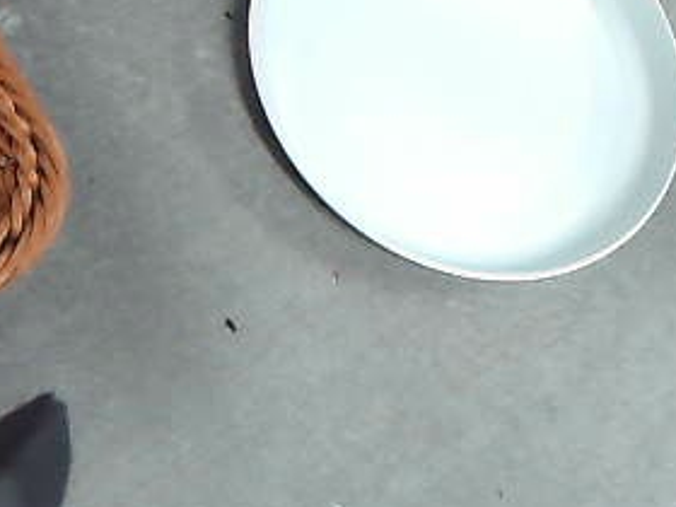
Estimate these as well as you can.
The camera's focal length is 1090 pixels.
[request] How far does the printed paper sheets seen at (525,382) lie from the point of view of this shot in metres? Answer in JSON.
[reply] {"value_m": null}
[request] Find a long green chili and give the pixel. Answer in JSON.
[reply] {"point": null}
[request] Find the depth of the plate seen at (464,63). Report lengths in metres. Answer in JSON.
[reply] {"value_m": 0.446}
